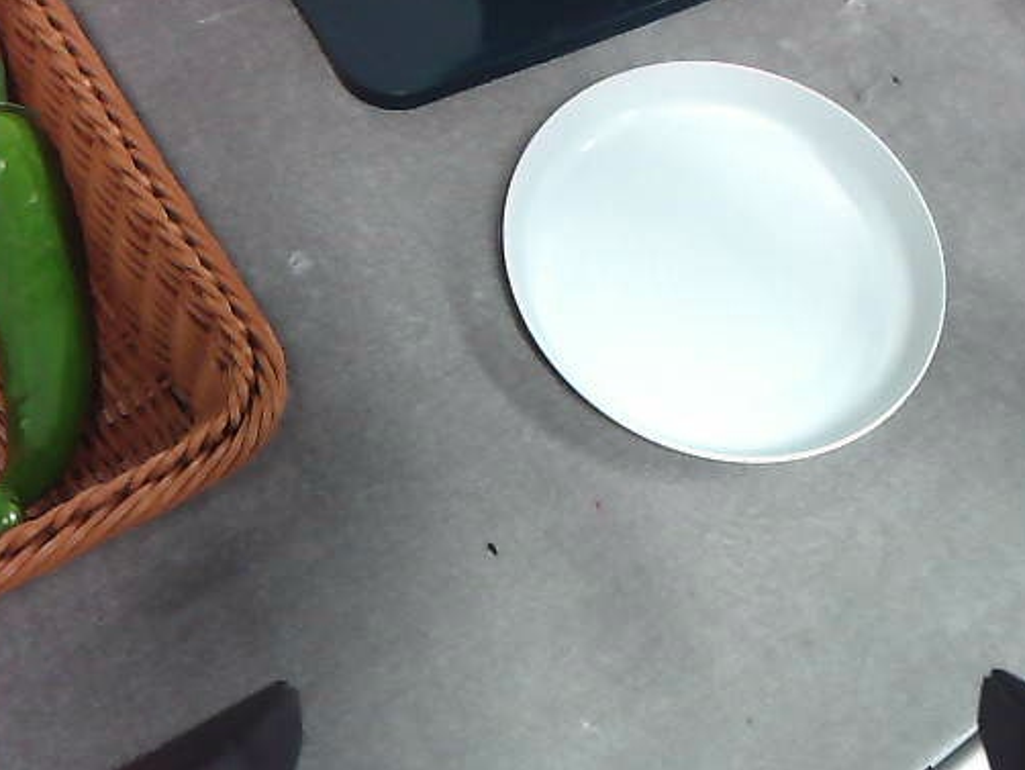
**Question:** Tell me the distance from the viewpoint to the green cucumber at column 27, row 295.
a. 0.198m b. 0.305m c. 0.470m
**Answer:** b. 0.305m

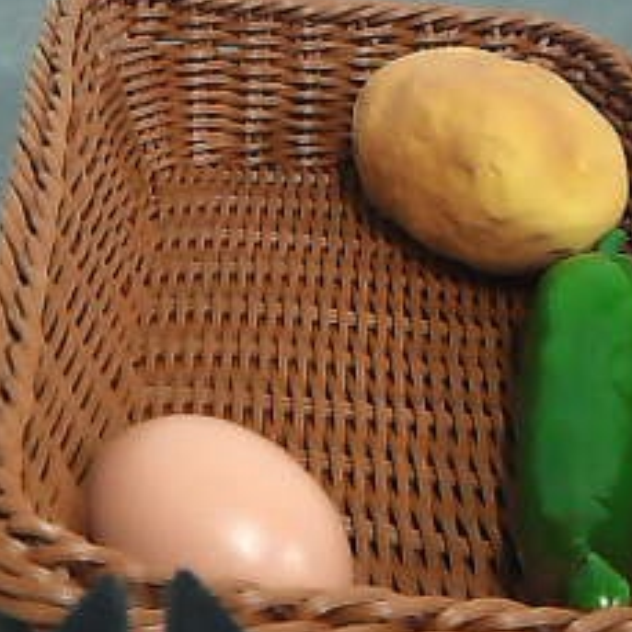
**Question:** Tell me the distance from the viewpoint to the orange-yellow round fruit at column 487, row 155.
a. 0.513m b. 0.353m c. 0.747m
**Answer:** b. 0.353m

